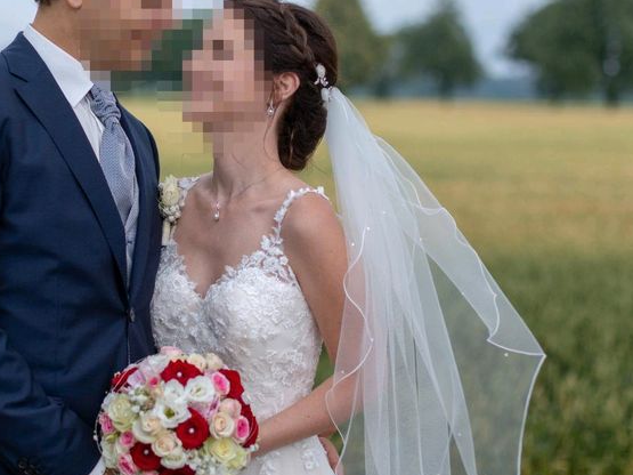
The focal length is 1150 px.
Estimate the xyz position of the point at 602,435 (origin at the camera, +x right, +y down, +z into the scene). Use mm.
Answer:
(1774, 1228, 7340)

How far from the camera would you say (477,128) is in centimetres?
5277

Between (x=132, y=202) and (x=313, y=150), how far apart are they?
2.71 ft

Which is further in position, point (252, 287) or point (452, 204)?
point (452, 204)

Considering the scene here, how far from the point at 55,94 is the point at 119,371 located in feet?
2.36

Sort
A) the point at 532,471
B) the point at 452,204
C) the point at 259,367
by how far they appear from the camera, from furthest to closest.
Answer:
the point at 452,204 > the point at 532,471 > the point at 259,367

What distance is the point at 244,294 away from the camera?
3.20 metres

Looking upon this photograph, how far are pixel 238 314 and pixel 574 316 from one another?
7.61 metres

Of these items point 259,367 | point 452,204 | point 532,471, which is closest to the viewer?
point 259,367

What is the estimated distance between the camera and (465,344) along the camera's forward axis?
12.2ft

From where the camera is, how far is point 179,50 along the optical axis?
3.05m

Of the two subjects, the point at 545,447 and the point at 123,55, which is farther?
the point at 545,447

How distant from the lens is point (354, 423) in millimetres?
3481

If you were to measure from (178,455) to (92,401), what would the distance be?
0.95 ft

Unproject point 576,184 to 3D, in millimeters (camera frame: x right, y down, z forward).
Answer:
(6593, -1357, 29746)

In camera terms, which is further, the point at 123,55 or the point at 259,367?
the point at 259,367

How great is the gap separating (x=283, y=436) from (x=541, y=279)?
33.0ft

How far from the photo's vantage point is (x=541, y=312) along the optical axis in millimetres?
10734

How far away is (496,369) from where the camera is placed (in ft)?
12.2

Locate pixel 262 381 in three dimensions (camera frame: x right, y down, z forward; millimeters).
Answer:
(-155, 416, 3333)

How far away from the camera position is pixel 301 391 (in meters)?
3.42

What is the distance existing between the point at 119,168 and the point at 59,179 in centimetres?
24

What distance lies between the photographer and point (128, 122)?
3168 millimetres
